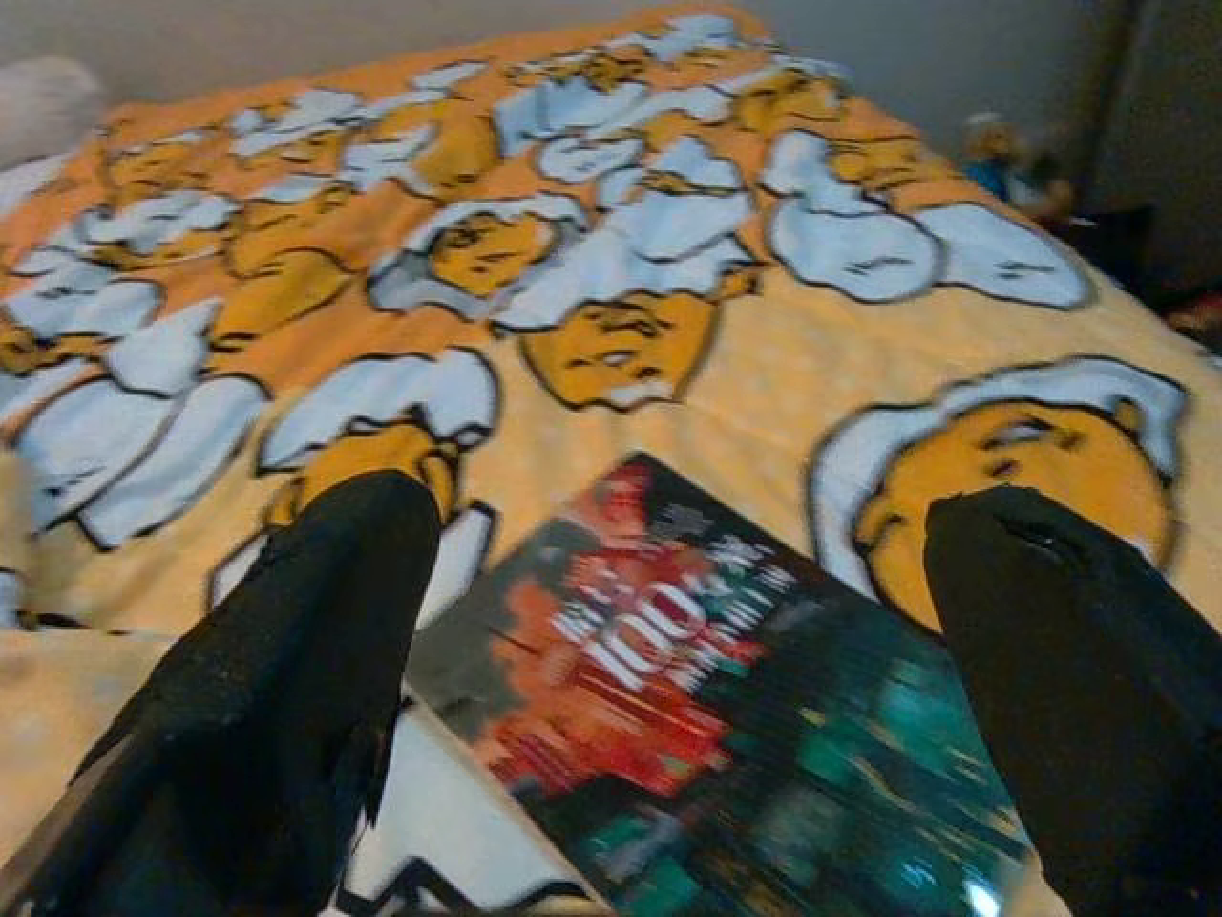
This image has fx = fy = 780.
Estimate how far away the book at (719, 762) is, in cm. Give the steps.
Actual size ≈ 14.0 cm
Opposite edges: (591, 881), (886, 610)
Apparent size = √((886 − 591)² + (881 − 610)²) = 401 px
Depth = focal length × actual size ÷ apparent size = 780 × 14.0 ÷ 401 = 27.2 cm
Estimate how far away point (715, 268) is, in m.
0.505
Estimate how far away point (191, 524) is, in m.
0.392
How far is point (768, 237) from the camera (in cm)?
52.5
